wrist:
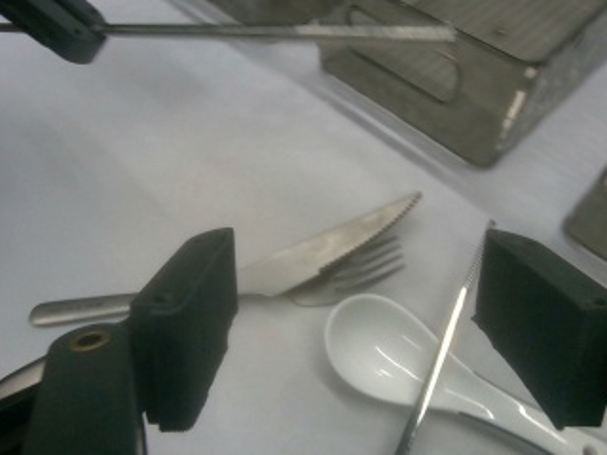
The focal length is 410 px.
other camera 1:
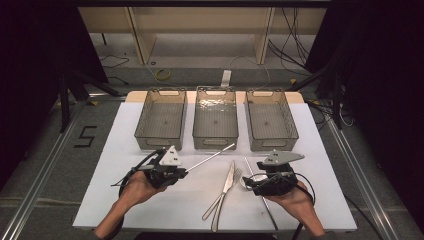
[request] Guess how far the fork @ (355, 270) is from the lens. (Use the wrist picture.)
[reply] Approximately 216 millimeters
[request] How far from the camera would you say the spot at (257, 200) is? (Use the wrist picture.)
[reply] Approximately 249 millimeters
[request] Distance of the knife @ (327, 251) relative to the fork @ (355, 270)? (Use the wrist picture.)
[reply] Approximately 19 millimeters
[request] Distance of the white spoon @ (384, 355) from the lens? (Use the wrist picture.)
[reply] Approximately 181 millimeters
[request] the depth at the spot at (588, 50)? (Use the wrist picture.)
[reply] Approximately 232 millimeters
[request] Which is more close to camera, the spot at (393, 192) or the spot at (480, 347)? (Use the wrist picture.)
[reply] The spot at (480, 347)
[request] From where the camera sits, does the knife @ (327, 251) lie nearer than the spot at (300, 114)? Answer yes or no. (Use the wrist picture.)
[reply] Yes
